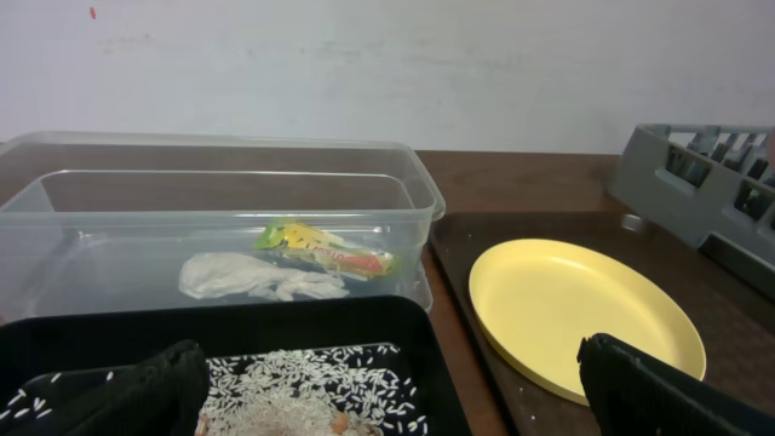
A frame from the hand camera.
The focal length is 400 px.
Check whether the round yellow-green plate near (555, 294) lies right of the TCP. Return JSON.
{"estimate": true}
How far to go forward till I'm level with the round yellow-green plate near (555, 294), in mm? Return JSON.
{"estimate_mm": 222}
